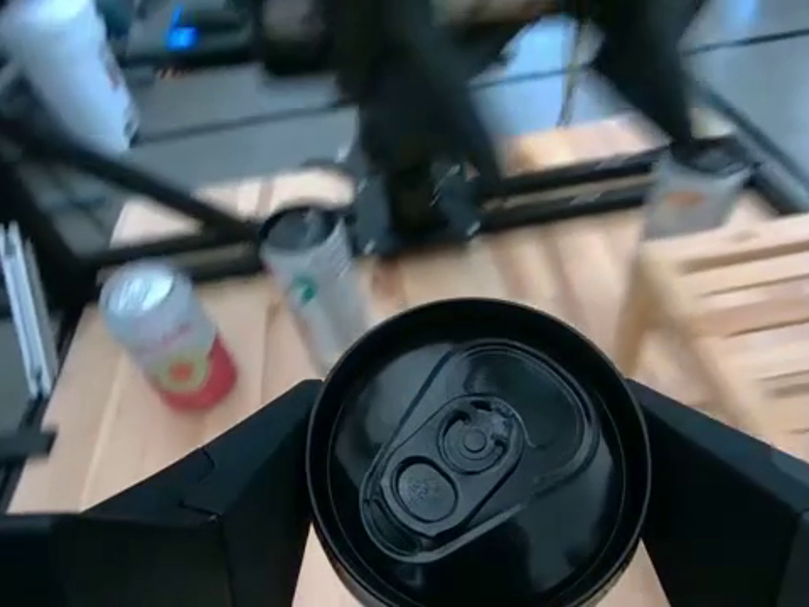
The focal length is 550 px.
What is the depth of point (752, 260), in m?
0.295
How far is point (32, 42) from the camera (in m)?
2.088
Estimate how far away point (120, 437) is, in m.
0.458
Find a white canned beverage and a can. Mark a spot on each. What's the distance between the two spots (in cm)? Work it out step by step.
White canned beverage: at (304, 233), depth ≈ 37.0 cm
Can: at (162, 327), depth ≈ 39.2 cm
Difference in the image plane ≈ 12.5 cm
Depth difference = 39.2 − 37.0 = 2.2 cm
Total distance = √(difference in the image plane² + depth difference²) = √(12.5² + 2.2²) = 12.7 cm
